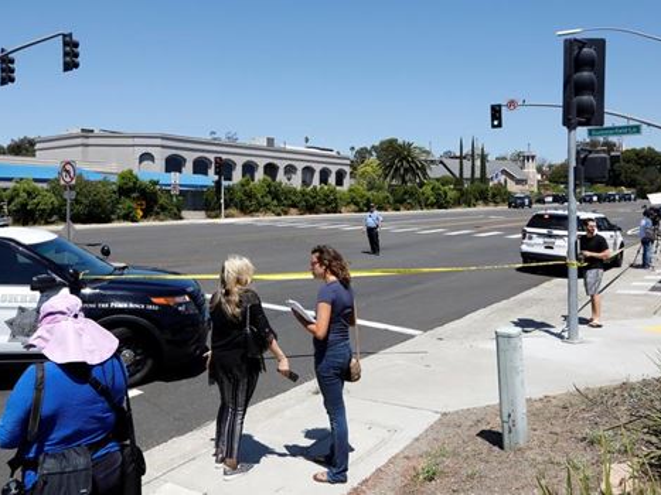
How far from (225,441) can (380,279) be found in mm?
12004

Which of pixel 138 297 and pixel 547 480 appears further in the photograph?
pixel 138 297

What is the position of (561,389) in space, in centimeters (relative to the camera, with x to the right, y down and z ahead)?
(234, 144, 733)

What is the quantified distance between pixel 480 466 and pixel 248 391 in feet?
5.73

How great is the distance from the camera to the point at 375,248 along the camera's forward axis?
79.7 ft

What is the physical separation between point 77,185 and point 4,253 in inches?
1333

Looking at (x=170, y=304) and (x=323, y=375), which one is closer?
(x=323, y=375)

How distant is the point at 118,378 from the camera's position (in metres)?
3.33

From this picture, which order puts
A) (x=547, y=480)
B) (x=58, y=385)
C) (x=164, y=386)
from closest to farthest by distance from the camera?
(x=58, y=385)
(x=547, y=480)
(x=164, y=386)

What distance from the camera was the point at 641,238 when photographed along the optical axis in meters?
19.2

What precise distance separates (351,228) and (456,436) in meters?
33.3

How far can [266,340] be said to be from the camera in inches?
209

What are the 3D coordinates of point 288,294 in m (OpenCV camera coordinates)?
(-0.84, 0.94, 14.35)

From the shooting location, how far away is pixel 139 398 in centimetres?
730

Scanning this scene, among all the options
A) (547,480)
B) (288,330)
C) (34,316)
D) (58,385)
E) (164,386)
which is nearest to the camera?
(58,385)

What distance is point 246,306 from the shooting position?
523 centimetres

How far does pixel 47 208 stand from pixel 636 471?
38.1m

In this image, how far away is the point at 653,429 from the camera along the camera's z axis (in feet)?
15.8

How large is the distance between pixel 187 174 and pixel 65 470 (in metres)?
68.8

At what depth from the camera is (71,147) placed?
2916 inches

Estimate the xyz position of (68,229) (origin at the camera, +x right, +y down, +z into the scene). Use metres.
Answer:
(-5.50, -0.37, 15.22)

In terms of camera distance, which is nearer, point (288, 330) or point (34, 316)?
point (34, 316)

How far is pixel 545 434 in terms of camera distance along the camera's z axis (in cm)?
561
